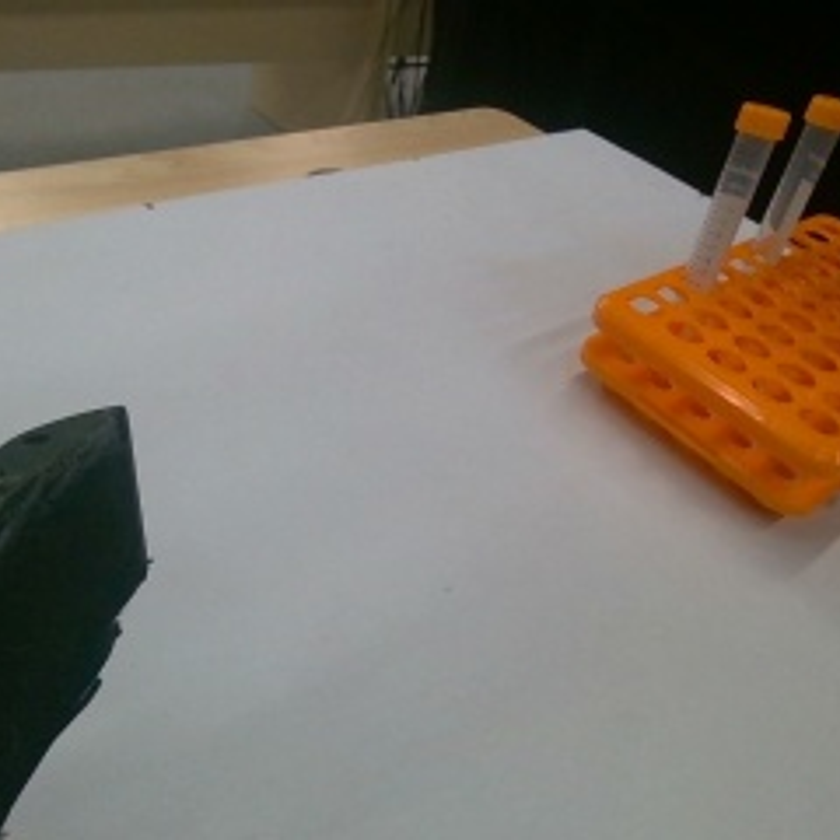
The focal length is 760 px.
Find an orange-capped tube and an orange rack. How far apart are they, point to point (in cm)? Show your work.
Orange-capped tube: pixel (761, 124), depth ≈ 32.7 cm
Orange rack: pixel (782, 365), depth ≈ 33.1 cm
Difference across the image ≈ 10.5 cm
Depth difference = 33.1 - 32.7 = 0.4 cm
Total distance = sqrt(difference across the image^2 + depth difference^2) = sqrt(10.5^2 + 0.4^2) = 10.5 cm
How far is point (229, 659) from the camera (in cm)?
23.0
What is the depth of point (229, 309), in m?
0.363
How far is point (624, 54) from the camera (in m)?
1.292
